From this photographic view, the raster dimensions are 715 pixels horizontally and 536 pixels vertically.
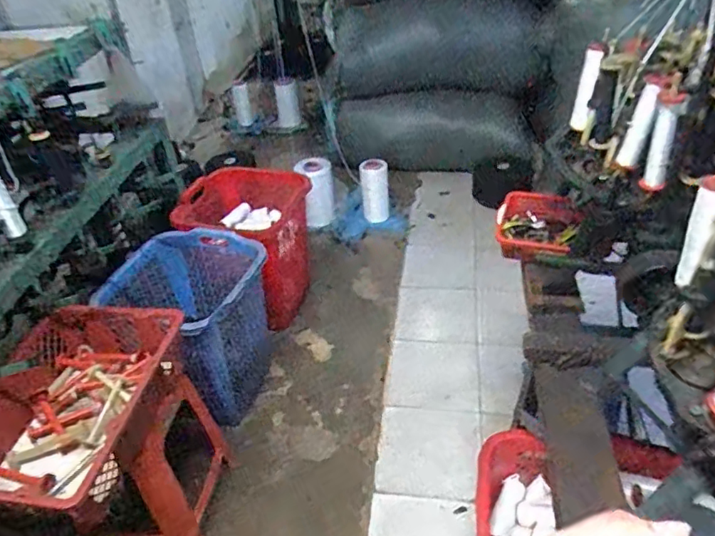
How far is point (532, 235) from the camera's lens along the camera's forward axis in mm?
1159

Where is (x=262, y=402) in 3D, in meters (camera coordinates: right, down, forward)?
(-0.296, 0.419, 1.723)

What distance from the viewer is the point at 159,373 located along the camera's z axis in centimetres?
122.0

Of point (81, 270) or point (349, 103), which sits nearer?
point (81, 270)

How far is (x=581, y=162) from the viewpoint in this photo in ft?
3.33

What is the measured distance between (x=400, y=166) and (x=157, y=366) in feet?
5.76

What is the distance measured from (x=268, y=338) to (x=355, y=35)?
1.53 meters

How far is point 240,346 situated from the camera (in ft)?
5.43

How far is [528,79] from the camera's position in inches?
93.25

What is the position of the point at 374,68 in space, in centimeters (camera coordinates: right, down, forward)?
(8.4, -96.4, 266.5)

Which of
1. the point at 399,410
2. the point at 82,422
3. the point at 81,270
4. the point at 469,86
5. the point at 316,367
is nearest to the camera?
the point at 82,422

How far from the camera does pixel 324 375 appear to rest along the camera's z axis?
1.83 m

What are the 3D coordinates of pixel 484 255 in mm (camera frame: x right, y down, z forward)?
(487, -48, 2114)

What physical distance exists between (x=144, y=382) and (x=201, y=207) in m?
0.81

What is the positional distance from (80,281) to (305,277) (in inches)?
30.28

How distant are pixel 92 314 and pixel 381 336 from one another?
974 mm

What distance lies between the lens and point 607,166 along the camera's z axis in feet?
3.04

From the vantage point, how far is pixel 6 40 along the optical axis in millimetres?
1339

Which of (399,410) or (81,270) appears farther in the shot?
(399,410)

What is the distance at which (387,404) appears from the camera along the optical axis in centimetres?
170.1

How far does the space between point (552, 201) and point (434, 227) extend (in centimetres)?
119.4

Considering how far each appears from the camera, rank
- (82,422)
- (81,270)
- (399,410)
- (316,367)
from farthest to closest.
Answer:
(316,367), (399,410), (81,270), (82,422)

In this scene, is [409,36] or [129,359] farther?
[409,36]
